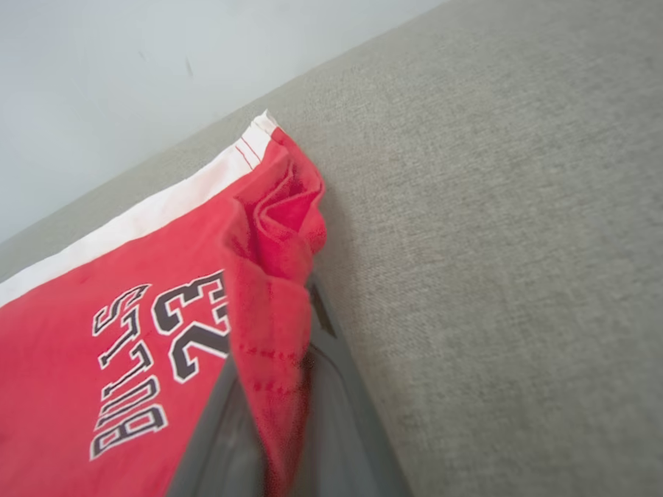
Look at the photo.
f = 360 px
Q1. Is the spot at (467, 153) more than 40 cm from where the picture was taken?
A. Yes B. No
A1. B

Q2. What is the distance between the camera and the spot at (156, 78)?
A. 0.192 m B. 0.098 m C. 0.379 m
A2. C

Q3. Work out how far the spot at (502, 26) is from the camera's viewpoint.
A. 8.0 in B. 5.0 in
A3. A

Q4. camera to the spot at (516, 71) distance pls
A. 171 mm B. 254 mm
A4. A

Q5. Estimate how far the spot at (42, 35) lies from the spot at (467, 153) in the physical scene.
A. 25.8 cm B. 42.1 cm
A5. B

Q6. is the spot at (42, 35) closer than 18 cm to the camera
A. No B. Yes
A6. A

